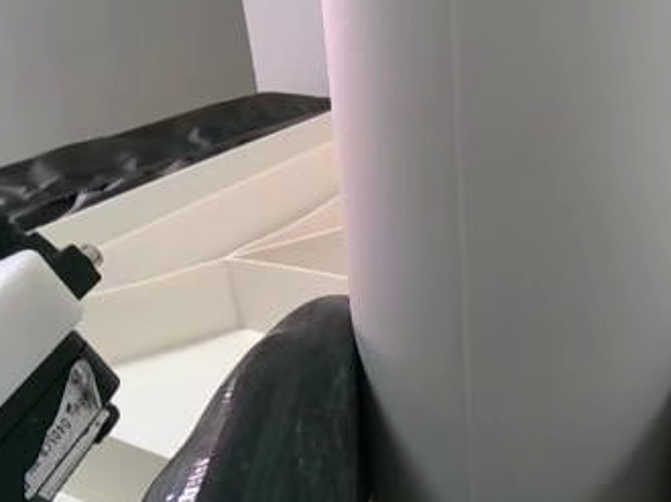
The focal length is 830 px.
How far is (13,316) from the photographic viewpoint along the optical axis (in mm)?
112

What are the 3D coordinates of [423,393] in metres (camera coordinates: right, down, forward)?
(0.008, 0.013, 0.073)

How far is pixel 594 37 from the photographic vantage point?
0.201 ft

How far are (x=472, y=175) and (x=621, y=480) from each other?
3.2 cm

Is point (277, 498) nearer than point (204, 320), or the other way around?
point (277, 498)

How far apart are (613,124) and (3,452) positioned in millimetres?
85

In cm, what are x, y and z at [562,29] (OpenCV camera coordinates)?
(1.7, -1.7, 6.1)

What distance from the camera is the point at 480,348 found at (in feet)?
0.226

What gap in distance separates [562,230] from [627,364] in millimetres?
14

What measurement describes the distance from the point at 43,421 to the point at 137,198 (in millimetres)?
313

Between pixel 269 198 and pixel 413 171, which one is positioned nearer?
pixel 413 171

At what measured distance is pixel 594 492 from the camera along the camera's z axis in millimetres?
72

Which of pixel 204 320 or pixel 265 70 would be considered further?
pixel 265 70

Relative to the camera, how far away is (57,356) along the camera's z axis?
4.59 inches

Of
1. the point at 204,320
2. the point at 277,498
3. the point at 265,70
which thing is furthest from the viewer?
the point at 265,70

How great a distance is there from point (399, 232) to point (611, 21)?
0.080 ft

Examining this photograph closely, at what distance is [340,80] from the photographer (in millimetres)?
74

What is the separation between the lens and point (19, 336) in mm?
112

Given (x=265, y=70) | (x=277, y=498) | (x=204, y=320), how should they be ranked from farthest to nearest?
(x=265, y=70) → (x=204, y=320) → (x=277, y=498)

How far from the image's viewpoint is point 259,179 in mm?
433

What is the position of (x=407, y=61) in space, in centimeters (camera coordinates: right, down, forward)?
(0.6, -1.5, 6.6)

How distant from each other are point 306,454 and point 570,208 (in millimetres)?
29

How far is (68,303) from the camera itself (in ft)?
0.392
